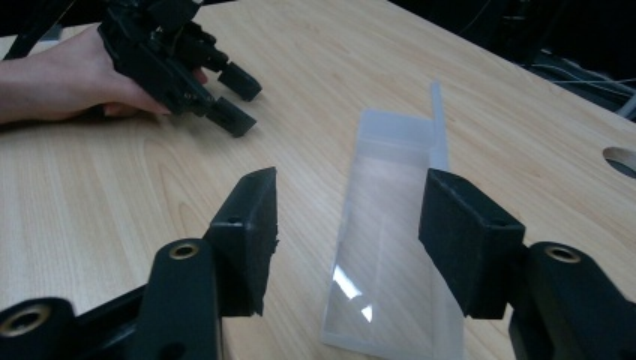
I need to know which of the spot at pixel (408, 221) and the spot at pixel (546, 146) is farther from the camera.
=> The spot at pixel (546, 146).
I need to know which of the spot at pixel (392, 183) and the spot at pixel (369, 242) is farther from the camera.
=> The spot at pixel (392, 183).
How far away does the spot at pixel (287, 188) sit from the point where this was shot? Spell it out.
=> Twenty-seven centimetres.
